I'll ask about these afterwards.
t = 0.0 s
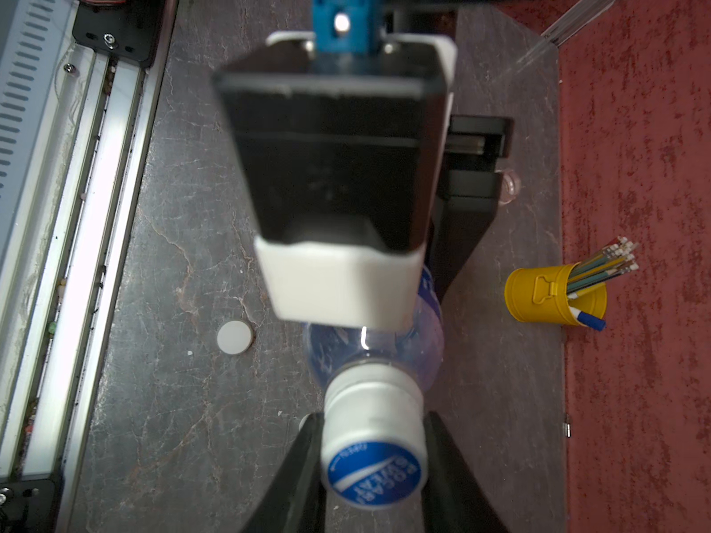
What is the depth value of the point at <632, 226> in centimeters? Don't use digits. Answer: fifty centimetres
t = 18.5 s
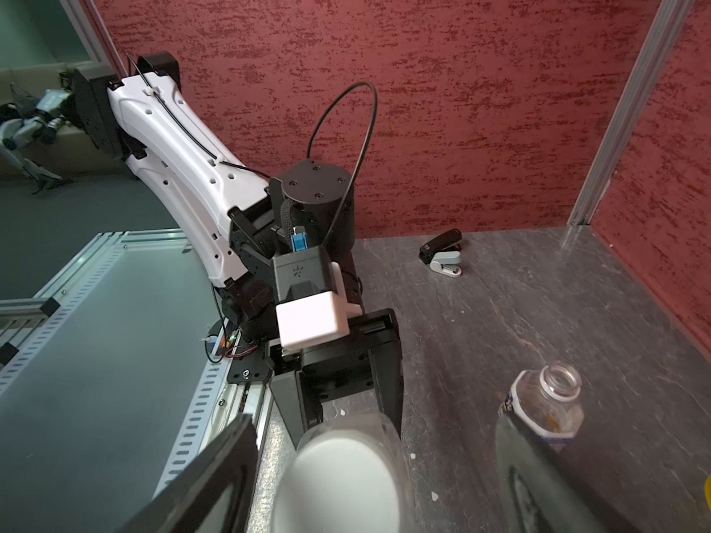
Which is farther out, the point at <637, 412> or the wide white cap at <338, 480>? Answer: the point at <637, 412>
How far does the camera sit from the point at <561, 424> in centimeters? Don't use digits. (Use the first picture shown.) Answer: fifty-four centimetres
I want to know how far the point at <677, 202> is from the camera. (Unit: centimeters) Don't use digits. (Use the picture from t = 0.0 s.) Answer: forty-four centimetres
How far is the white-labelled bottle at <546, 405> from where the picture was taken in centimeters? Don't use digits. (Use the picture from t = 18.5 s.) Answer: twenty-six centimetres
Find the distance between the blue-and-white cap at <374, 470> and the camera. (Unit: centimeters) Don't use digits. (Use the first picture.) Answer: seven centimetres
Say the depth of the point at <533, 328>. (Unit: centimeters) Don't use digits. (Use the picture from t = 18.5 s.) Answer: fifty-three centimetres
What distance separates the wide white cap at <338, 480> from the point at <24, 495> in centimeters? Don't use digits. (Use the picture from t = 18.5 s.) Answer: sixty centimetres
